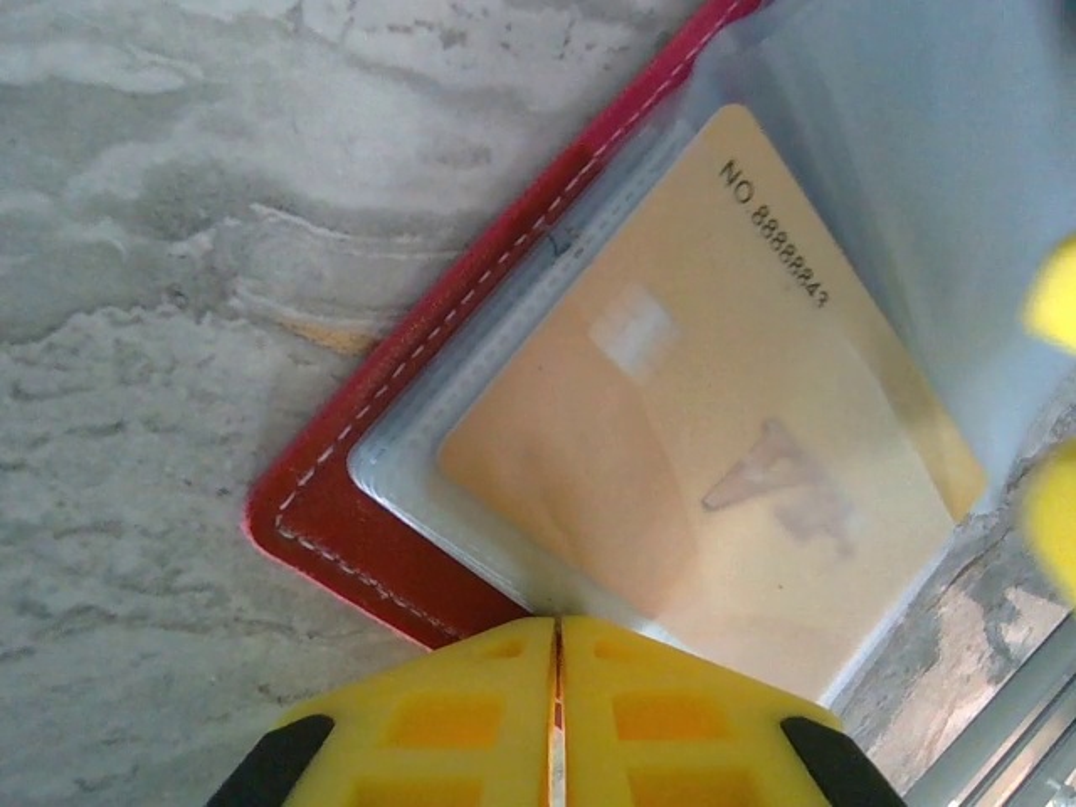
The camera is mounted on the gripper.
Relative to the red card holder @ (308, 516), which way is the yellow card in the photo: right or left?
right
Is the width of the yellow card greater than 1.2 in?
Yes.
